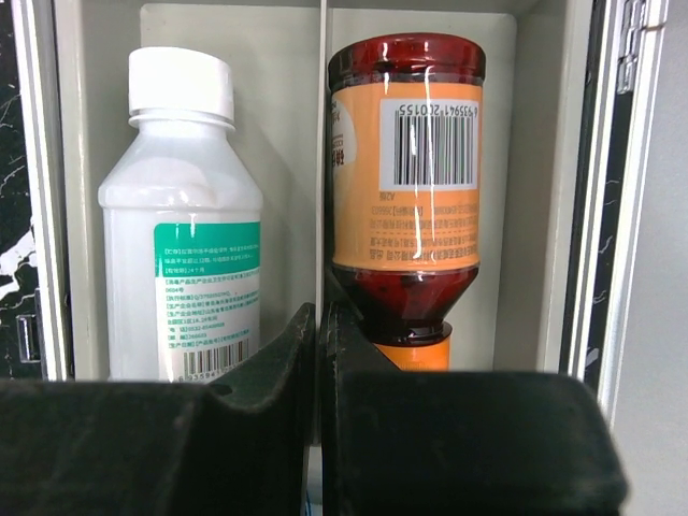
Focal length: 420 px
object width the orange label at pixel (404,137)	4.0 cm
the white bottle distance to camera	11.2 cm
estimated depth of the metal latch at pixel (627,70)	12.7 cm
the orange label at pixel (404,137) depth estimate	10.8 cm
